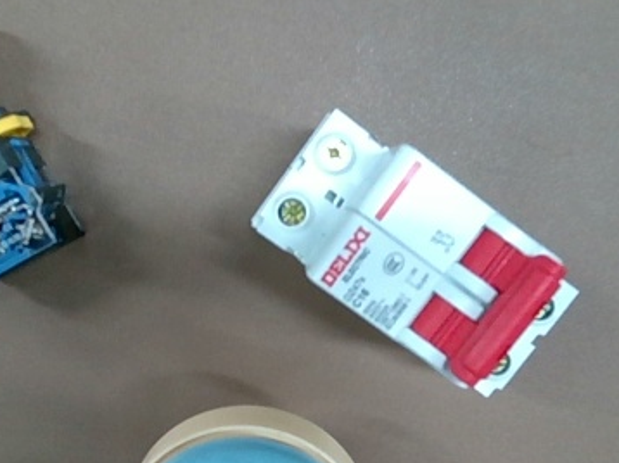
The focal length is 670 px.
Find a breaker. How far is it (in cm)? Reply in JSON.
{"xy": [391, 235], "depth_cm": 14.2}
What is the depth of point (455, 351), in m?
0.142
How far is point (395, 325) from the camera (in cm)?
14.5
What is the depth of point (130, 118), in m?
0.203
